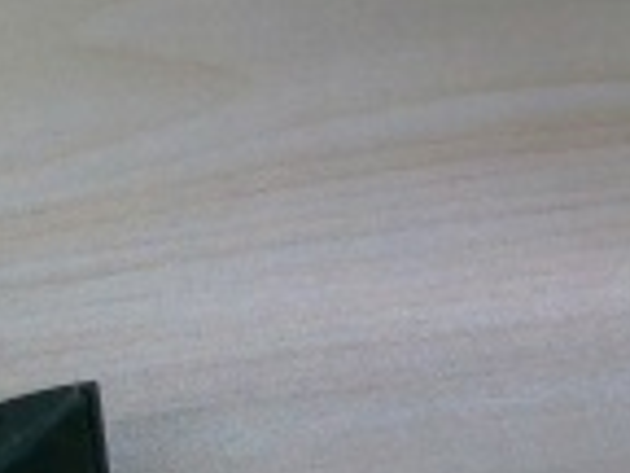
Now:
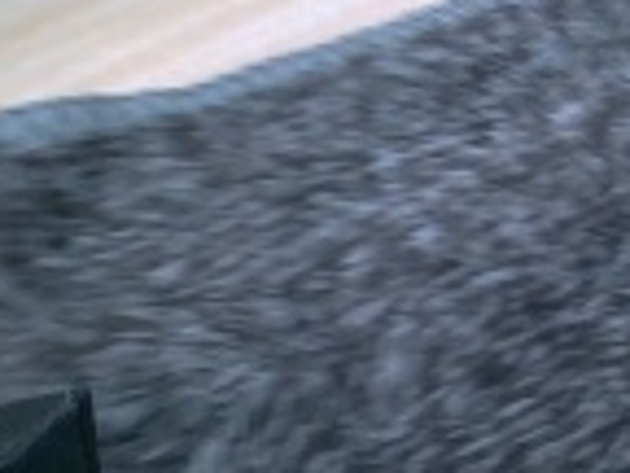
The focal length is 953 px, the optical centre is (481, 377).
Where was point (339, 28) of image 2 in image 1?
out of view
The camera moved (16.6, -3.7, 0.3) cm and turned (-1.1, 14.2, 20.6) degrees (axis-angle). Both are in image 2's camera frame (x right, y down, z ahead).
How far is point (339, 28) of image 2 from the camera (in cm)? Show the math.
Same point in image 1: out of view, so can't triangulate
Depth ≈ 16.2 cm
